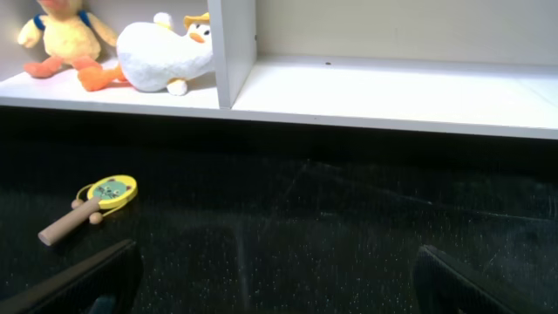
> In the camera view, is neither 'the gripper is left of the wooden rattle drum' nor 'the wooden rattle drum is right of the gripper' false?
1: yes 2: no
2
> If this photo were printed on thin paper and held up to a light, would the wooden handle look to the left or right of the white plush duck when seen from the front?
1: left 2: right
1
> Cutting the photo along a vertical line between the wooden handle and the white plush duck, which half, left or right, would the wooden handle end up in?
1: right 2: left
2
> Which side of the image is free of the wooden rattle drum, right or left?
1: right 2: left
1
